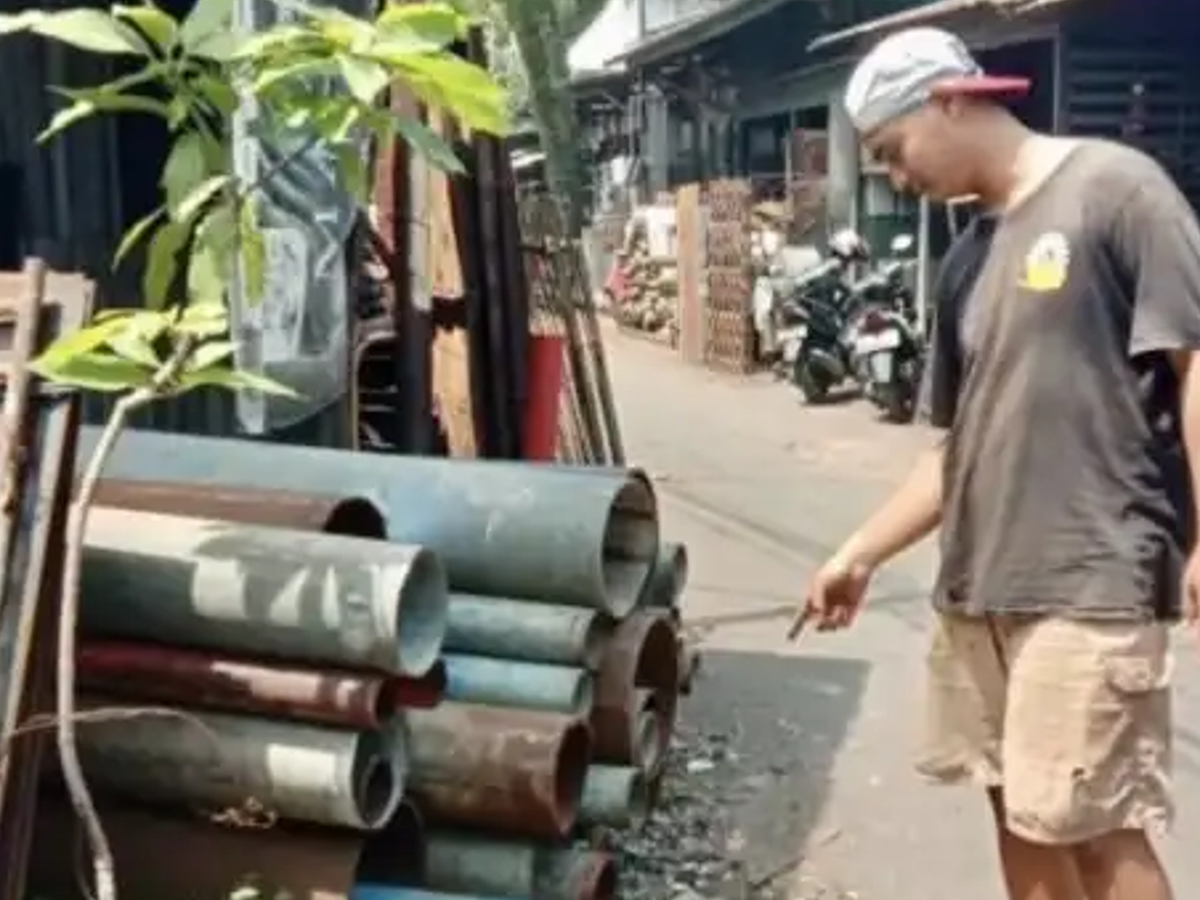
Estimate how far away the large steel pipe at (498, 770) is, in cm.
393.9
